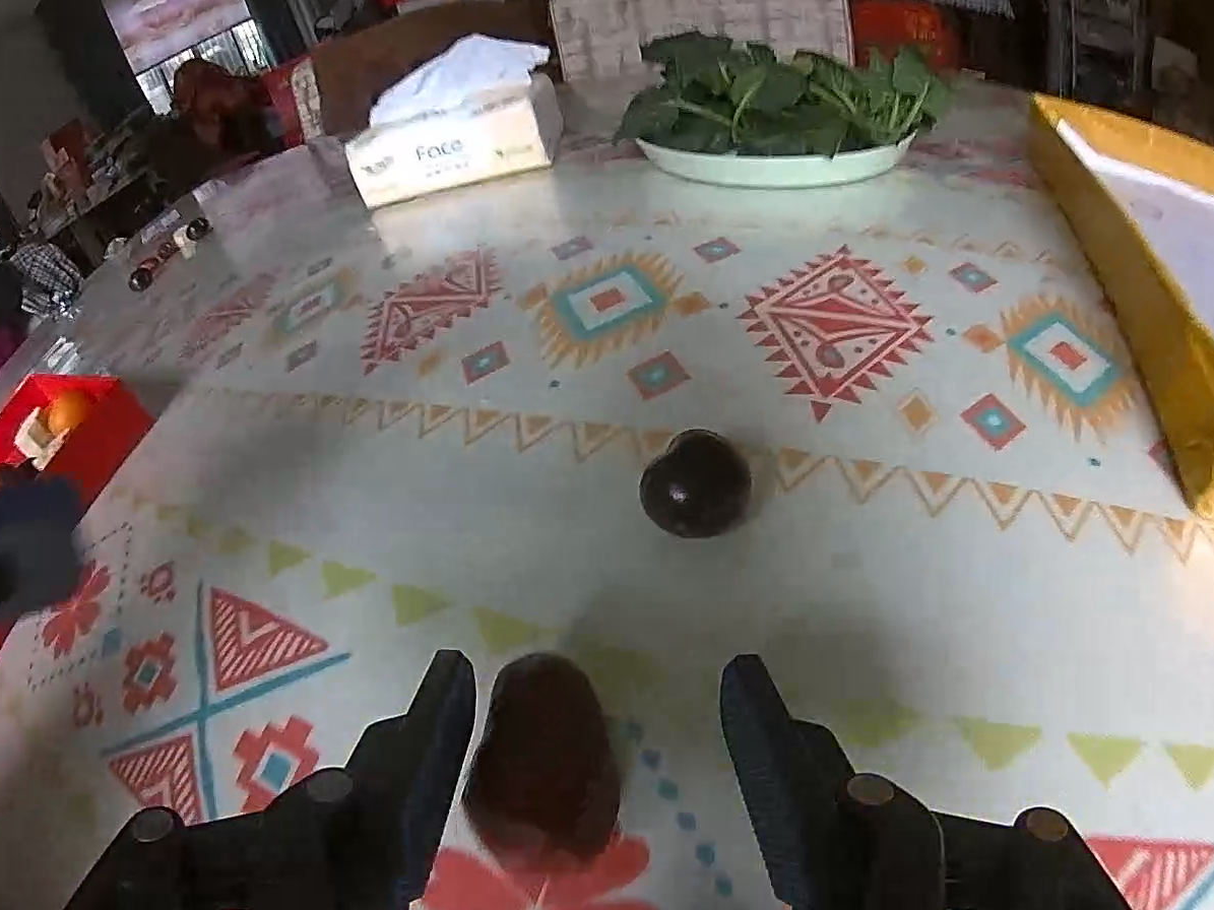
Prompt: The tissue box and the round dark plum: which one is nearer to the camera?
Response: the round dark plum

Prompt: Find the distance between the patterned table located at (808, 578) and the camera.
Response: 0.145 m

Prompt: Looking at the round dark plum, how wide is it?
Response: 0.028 m

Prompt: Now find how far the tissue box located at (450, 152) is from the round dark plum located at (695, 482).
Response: 0.321 m

